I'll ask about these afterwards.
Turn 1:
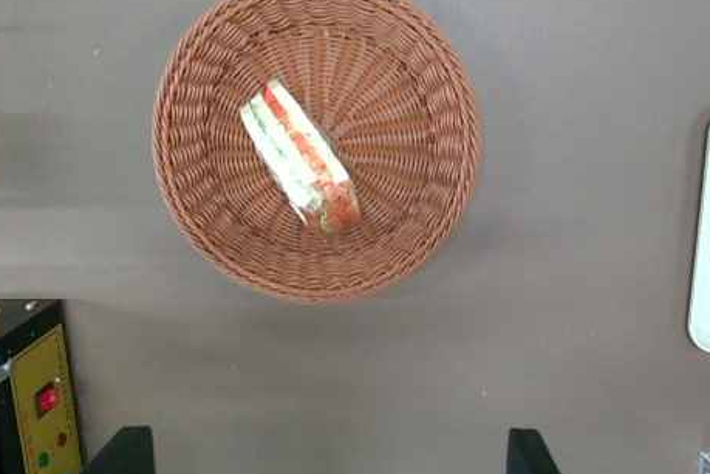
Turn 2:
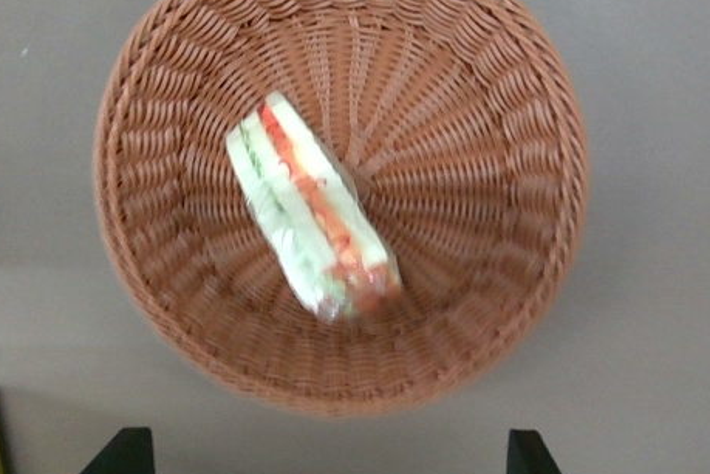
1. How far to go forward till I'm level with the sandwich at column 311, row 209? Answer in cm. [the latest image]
15.8 centimetres
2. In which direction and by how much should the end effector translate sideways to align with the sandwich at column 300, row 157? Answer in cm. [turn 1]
5.1 centimetres left
